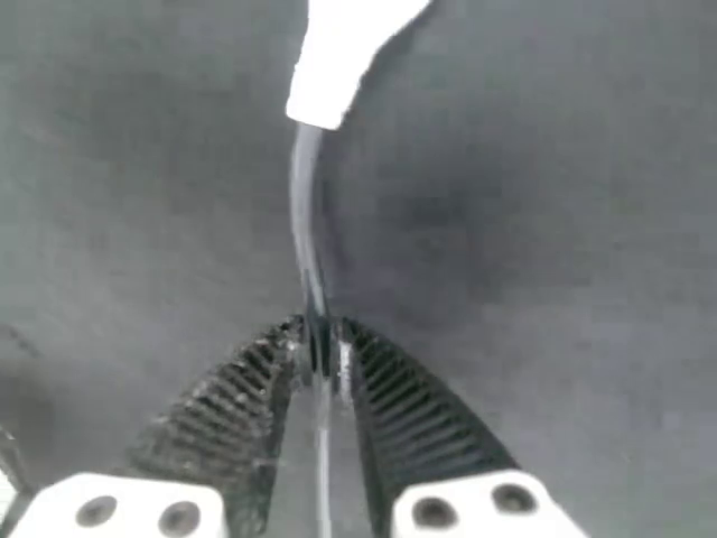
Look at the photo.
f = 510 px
Seen from the camera, the plug seen at (342, 62) lies at a depth of 0.103 metres.
The depth of the spot at pixel (696, 439) is 0.191 metres.
The spot at pixel (340, 428) sits 0.193 metres from the camera.
The plug seen at (342, 62) lies at a distance from the spot at pixel (692, 391) of about 0.160 metres.
Of the spot at pixel (453, 488) and the spot at pixel (650, 96), the one with the larger depth is the spot at pixel (650, 96).
Looking at the spot at pixel (692, 391) and the spot at pixel (208, 186), the one further back is the spot at pixel (692, 391).
